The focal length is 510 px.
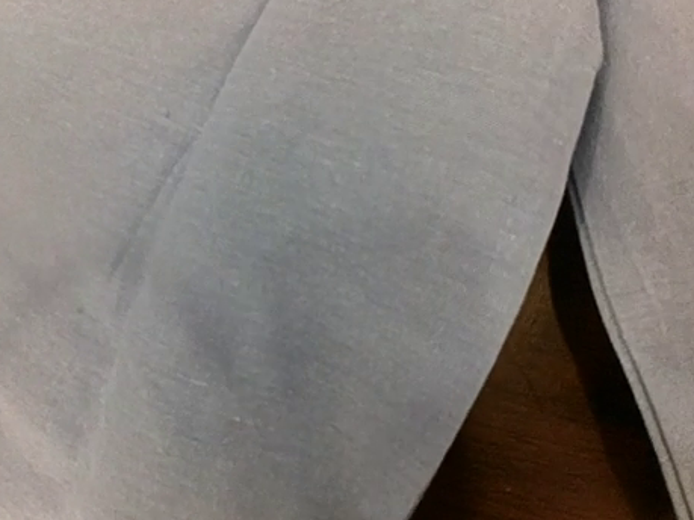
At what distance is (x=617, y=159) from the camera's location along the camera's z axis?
8.1 centimetres

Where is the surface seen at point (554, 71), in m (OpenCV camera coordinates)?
(0.040, -0.037, 0.091)

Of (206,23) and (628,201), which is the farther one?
(206,23)

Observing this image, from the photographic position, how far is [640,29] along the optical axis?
0.079 meters

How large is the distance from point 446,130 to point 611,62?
0.117ft

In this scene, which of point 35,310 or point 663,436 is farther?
point 35,310

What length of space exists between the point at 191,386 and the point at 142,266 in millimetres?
29

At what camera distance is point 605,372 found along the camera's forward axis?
3.90 inches

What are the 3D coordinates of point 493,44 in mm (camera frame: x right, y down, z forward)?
(29, -44, 95)

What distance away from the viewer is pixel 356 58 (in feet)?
0.340

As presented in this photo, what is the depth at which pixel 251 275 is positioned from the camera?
0.105 metres

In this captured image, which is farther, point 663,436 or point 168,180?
point 168,180

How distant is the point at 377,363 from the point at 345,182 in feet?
0.120

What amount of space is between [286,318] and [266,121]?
0.139ft

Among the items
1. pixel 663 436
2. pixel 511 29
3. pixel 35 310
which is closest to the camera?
pixel 663 436

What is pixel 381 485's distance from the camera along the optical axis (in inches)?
3.84

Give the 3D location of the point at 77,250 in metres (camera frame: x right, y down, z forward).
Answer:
(-0.066, -0.003, 0.115)

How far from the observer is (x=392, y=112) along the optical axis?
101 mm

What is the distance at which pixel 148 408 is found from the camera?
106mm

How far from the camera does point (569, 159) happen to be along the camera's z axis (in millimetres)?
90

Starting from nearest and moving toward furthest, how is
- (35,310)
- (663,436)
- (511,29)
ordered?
(663,436), (511,29), (35,310)

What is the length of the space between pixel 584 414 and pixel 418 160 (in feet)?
0.212

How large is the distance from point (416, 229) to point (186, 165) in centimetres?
5.3
